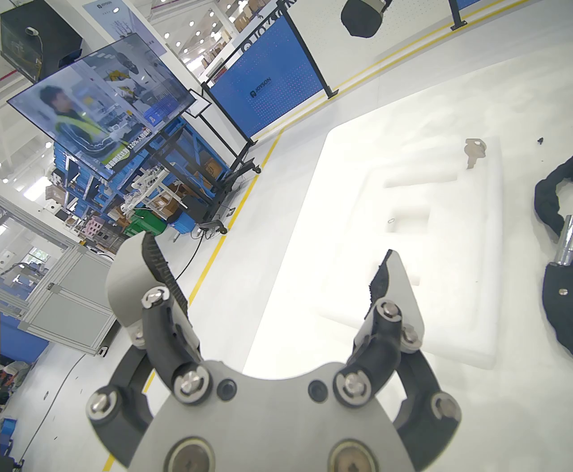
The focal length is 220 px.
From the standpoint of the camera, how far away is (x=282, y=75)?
2.720 meters

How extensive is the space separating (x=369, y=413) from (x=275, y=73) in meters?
3.480

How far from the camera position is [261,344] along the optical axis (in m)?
0.348

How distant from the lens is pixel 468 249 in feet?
0.759

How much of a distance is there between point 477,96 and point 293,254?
50.2 centimetres

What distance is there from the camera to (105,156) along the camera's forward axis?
1.688 meters

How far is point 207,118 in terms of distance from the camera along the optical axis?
10.509ft

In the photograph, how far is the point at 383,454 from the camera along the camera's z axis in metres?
0.046

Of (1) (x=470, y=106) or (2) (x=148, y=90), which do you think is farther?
(2) (x=148, y=90)

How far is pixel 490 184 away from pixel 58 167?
18.221 ft

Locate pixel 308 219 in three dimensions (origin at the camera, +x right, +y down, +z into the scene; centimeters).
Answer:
(7.7, -4.5, 47.8)

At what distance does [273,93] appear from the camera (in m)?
2.953

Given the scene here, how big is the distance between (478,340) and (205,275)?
196.5cm

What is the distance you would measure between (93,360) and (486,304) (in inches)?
132.28

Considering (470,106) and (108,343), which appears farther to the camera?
(108,343)

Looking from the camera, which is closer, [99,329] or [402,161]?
[402,161]

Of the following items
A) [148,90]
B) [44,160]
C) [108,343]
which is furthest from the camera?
[44,160]

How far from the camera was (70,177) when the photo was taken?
149.32 inches

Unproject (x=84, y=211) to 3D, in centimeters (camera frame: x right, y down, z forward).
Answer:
(-437.7, -65.6, 473.5)

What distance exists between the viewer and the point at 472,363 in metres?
0.191

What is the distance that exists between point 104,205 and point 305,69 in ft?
14.700

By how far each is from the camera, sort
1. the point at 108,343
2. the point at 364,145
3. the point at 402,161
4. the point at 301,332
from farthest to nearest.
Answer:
1. the point at 108,343
2. the point at 364,145
3. the point at 402,161
4. the point at 301,332

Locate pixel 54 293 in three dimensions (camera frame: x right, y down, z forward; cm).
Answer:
(-234.5, 57.6, 213.6)
